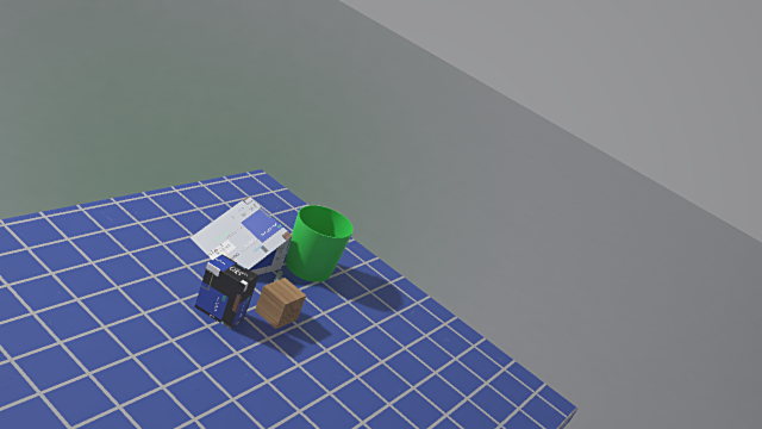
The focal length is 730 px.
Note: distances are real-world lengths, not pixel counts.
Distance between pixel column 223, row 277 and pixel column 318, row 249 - 184 millimeters
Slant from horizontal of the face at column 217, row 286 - 90°
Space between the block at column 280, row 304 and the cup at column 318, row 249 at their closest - 75 millimeters
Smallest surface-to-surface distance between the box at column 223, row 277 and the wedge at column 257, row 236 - 57 millimeters
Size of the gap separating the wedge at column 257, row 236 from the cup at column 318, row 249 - 7 millimeters
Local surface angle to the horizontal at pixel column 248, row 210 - 34°
